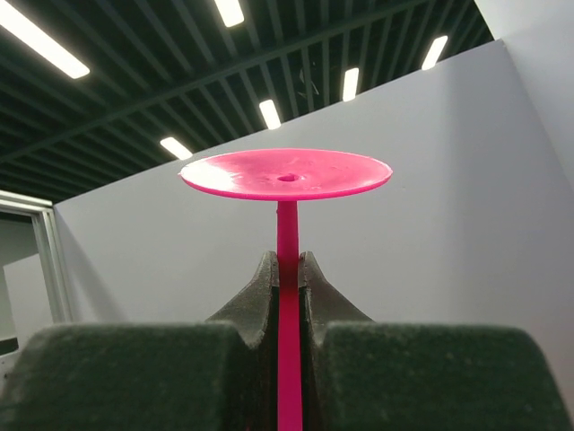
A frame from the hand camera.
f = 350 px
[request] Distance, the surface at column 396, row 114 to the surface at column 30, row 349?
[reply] 76.7 centimetres
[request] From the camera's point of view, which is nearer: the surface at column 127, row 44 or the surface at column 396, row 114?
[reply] The surface at column 396, row 114
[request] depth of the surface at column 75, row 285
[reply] 77.2 centimetres
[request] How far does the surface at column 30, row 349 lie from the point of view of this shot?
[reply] 3.4 centimetres
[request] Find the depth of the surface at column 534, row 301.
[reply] 64.7 centimetres
